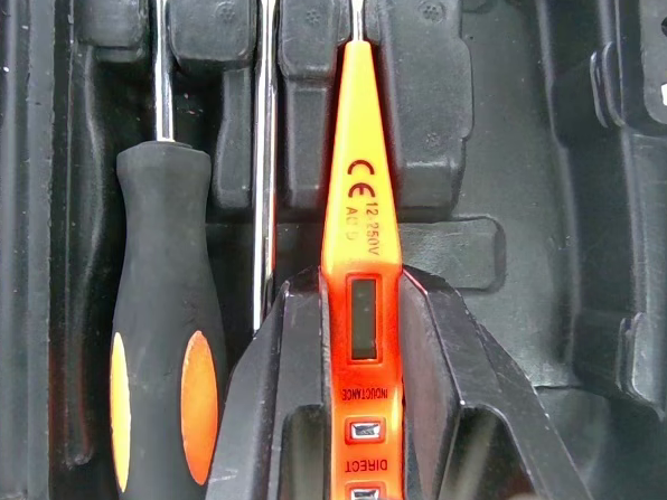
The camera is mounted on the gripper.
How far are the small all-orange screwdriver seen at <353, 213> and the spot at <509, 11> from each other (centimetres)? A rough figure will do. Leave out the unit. 8
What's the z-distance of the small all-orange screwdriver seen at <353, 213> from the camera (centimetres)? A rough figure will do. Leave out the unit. 9
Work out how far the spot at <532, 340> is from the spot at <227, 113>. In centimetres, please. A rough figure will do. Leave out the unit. 9
